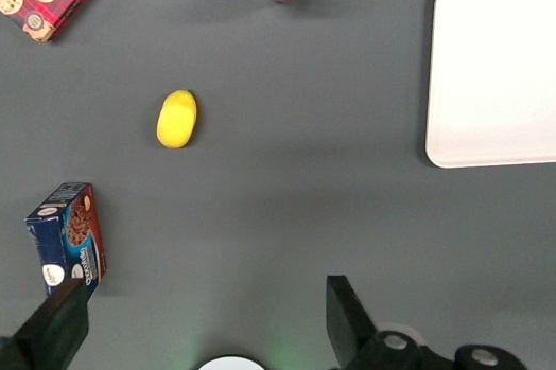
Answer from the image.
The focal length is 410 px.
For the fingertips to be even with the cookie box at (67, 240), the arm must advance 0.36 metres.
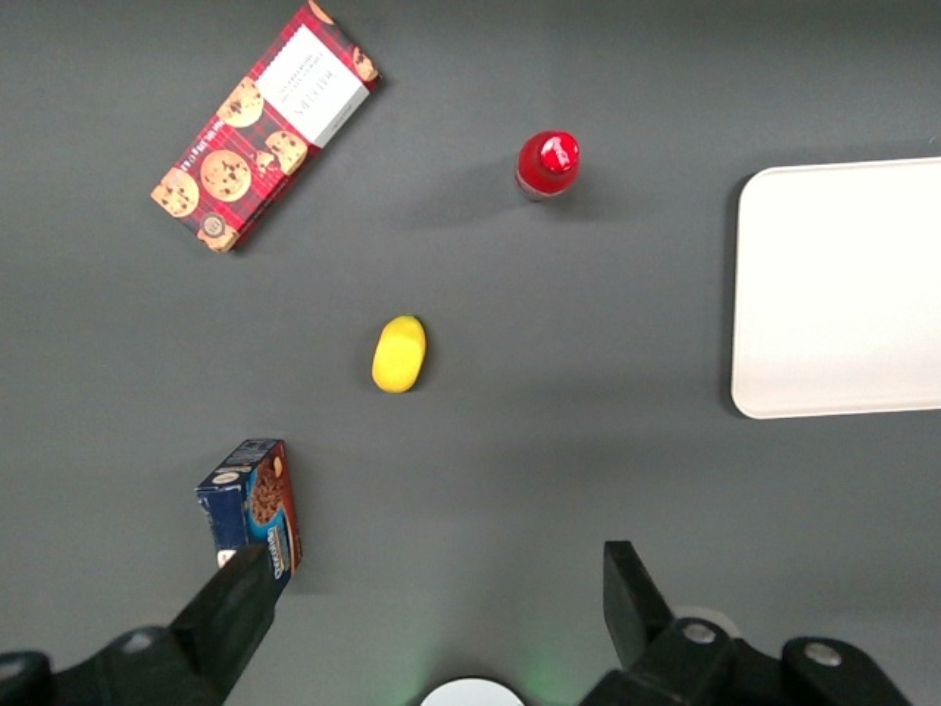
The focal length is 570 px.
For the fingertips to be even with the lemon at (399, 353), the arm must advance 0.42 metres.
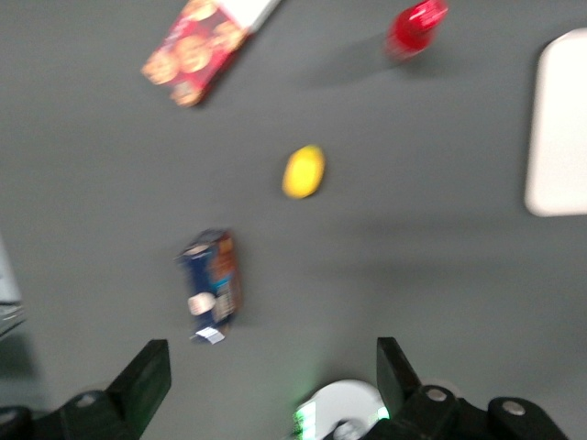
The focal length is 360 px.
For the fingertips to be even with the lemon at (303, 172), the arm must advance 0.40 metres.
